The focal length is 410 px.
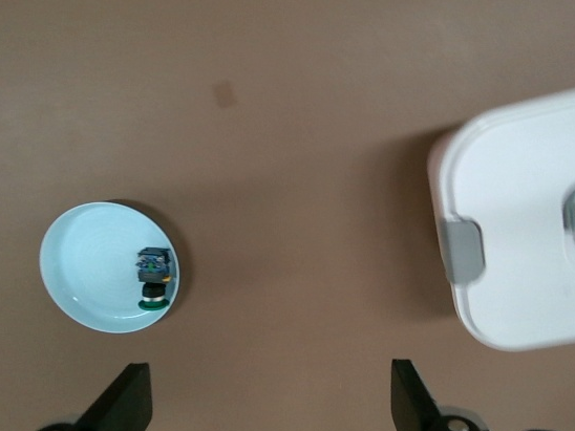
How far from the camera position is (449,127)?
0.495m

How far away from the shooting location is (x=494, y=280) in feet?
1.237

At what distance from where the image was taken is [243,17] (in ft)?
1.569

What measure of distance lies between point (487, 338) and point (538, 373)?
0.262m

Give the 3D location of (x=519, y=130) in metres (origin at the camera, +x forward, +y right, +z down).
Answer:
(0.343, 0.201, -0.074)

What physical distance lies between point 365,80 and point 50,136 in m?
0.403

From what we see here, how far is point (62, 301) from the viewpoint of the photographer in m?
0.559

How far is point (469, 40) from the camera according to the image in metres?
0.470

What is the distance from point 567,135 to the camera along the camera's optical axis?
342 millimetres

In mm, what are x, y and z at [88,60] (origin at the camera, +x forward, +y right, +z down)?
(499, -243, -190)

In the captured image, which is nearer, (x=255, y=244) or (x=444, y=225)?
(x=444, y=225)

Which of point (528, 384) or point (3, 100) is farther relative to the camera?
point (528, 384)

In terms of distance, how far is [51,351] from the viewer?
1.964 feet

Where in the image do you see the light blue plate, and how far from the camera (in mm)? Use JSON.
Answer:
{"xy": [80, 261], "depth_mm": 559}

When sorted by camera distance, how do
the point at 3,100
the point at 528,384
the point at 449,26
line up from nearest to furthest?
the point at 449,26 → the point at 3,100 → the point at 528,384

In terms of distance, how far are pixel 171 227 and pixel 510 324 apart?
413 millimetres

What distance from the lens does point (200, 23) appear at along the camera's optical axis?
0.482 meters

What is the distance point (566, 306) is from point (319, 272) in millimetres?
281

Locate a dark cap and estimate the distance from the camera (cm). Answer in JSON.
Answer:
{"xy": [152, 277], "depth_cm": 52.9}
